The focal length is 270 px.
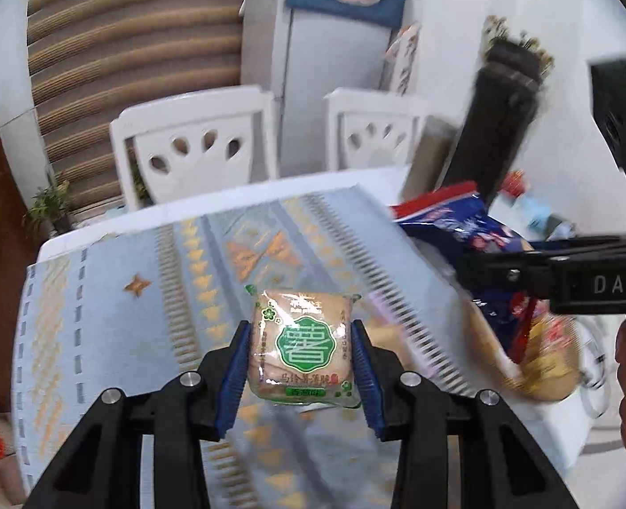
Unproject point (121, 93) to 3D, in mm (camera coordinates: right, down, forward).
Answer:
(-1052, -911, 1048)

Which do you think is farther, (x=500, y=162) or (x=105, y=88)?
(x=105, y=88)

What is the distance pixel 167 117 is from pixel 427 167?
0.530 meters

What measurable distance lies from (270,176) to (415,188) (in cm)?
33.6

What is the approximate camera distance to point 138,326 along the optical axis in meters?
0.285

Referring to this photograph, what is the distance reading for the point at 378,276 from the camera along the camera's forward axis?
0.400 meters

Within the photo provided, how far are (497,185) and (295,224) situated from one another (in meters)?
0.347

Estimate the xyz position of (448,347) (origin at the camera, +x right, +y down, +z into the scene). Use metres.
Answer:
(0.186, 0.126, 0.325)

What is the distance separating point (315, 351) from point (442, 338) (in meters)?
0.300

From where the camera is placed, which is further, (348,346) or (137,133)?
(137,133)

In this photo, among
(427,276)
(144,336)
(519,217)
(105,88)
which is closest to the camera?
(144,336)

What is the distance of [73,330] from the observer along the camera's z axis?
0.253 metres

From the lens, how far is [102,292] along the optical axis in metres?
0.304

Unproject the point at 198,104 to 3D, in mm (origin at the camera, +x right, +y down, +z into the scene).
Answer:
(-235, -315, 474)

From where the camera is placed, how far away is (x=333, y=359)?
10.7cm

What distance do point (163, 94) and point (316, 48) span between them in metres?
0.930

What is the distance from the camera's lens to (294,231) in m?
0.443

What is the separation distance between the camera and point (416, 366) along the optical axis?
0.303 metres

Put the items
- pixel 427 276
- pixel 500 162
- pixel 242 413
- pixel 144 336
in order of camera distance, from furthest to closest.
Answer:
pixel 427 276
pixel 500 162
pixel 144 336
pixel 242 413

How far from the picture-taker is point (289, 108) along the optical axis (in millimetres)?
1006

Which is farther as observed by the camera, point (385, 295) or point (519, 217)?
point (519, 217)

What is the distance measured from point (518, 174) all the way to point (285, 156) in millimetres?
935

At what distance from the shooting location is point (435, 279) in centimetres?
41.1
